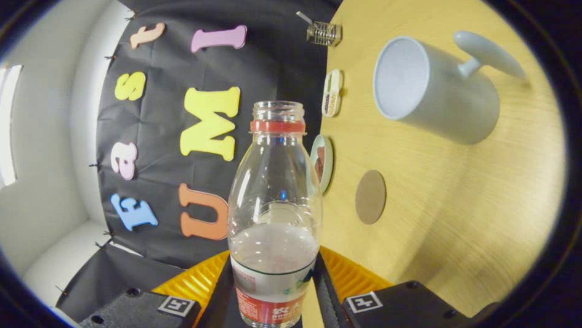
Depth reading at the point at (179, 280), in centimeters? Just the number.
Answer: 8.2
How far does the camera sit from the point at (256, 200), in centimeters? Just the number.
Answer: 9.9
How far away from the viewer does the point at (185, 41) sit, in centimeters? Just the number.
Answer: 77.0
Taking depth into account, what's the distance between the point at (411, 253) and the point at (266, 82), in centimeters? Just the number.
Answer: 83.8
how far between the point at (179, 280) and the point at (185, 41)
Measure in centimeters. Just the number.
Answer: 118.2
Any idea how far the point at (256, 200) is from the point at (212, 234), in centimeters? Just the number.
Answer: 99.3
Depth reading at the point at (266, 82), in centimeters? Just the number.
Answer: 79.7
Depth order question: does the point at (212, 234) come after the point at (379, 212) going away from the camera? Return a boolean.
Answer: True
